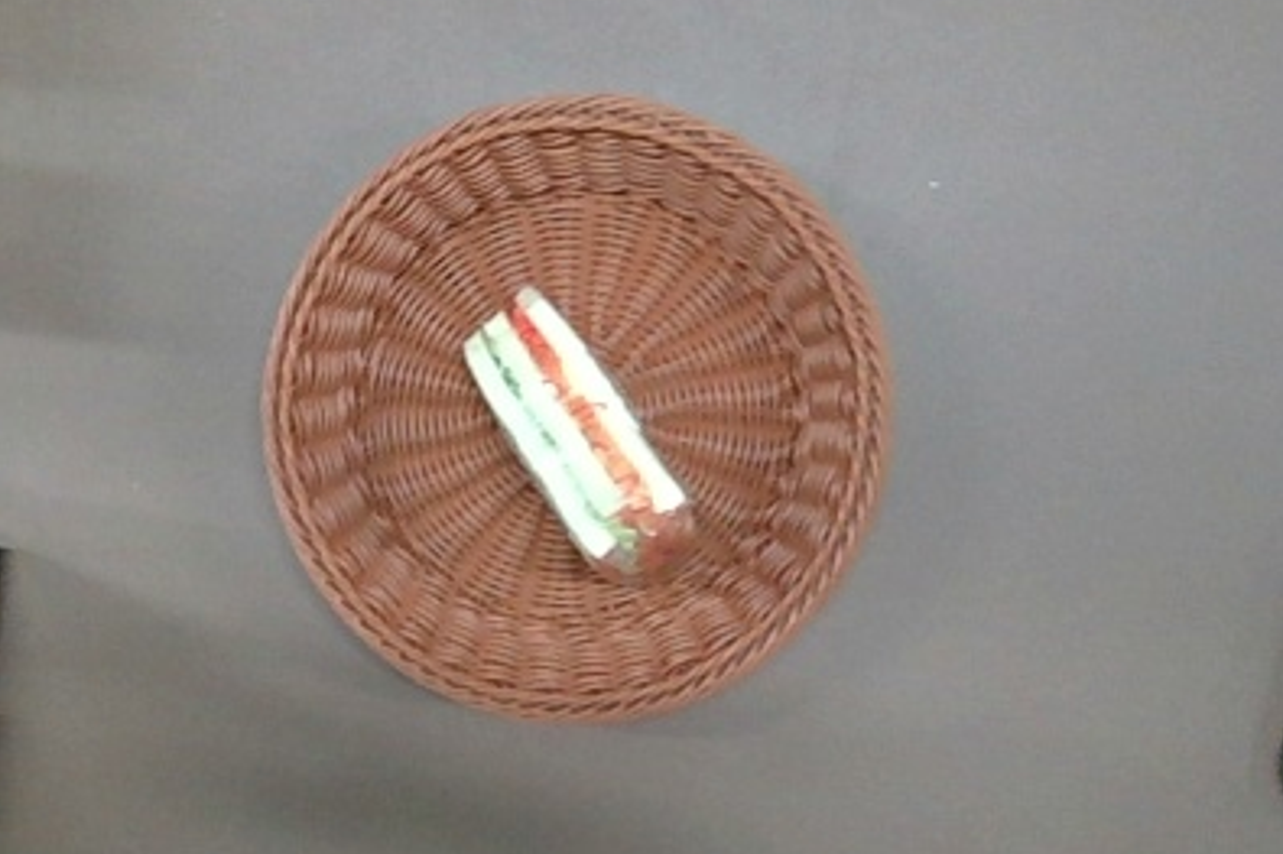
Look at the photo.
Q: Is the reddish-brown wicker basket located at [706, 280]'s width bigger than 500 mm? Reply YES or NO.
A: NO.
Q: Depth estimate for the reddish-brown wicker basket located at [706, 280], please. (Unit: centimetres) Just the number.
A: 62.2
